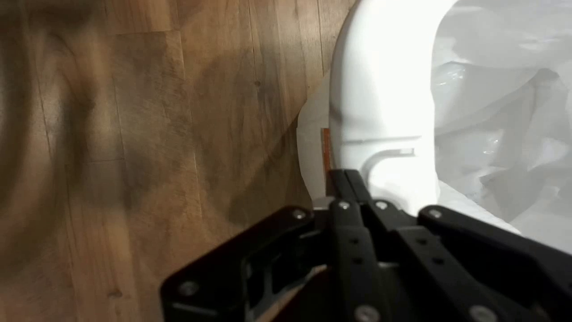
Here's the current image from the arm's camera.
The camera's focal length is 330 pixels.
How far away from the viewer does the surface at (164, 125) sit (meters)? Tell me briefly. About 0.717 meters.
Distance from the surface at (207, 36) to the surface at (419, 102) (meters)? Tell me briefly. I get 0.645 meters.
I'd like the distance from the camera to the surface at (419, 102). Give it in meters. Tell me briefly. I'd say 0.156 meters.
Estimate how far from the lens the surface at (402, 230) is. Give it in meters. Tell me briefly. Estimated at 0.103 meters.
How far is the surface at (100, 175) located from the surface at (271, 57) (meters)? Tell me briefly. roughly 0.455 meters
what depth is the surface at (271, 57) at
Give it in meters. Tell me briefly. It's 0.720 meters away.
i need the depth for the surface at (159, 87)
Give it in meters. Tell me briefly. 0.708 meters.
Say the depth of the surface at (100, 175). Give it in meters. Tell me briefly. Approximately 0.718 meters.
